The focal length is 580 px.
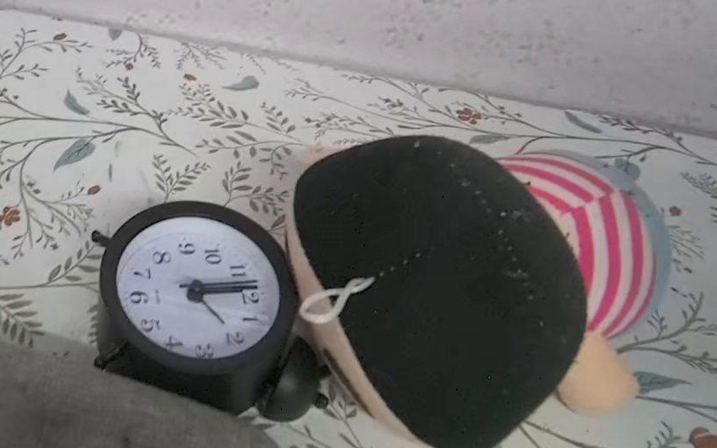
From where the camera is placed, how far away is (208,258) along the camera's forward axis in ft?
0.842

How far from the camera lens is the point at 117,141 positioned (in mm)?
337

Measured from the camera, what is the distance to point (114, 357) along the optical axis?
221 millimetres

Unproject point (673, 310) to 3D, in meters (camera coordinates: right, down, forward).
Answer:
(0.145, 0.040, 0.371)

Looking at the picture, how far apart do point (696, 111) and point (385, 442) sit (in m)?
0.390

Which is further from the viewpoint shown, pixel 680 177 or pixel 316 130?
pixel 680 177

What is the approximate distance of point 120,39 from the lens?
40.8 centimetres

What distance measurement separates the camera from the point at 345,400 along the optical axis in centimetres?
27.6

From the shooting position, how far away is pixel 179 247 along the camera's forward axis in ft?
0.843

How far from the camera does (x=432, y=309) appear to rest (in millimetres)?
233

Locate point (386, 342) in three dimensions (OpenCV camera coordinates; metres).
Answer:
(0.008, 0.041, 0.234)

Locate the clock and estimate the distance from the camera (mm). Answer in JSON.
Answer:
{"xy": [194, 290], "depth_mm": 245}

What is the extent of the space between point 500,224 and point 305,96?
21.9 centimetres

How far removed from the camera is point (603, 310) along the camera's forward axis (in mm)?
289

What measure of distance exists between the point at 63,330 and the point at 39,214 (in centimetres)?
7.2

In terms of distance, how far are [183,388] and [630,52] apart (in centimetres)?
42.1

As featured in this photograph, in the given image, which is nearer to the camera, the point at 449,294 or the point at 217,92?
the point at 449,294

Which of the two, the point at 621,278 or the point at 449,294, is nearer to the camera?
the point at 449,294
